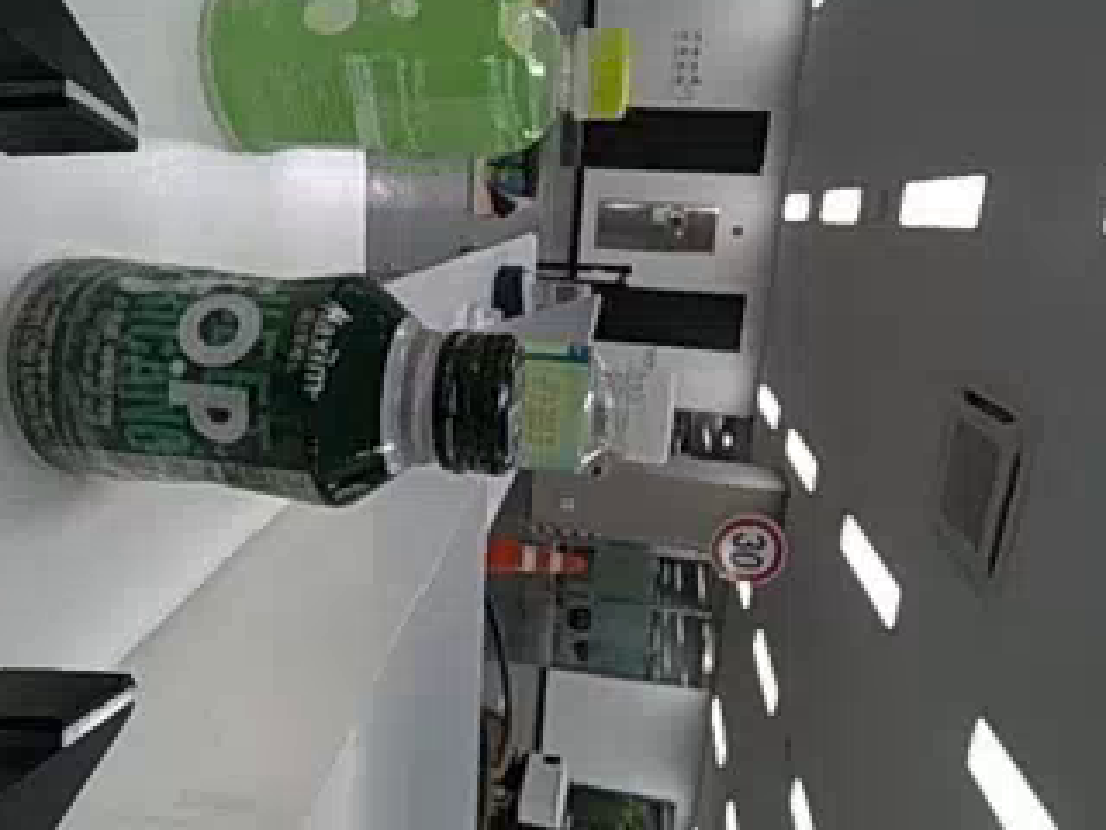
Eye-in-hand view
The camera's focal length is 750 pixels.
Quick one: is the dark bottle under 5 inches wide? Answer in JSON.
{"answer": true}
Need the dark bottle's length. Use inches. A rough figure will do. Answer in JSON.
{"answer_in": 5}
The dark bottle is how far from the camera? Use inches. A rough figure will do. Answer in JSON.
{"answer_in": 7}
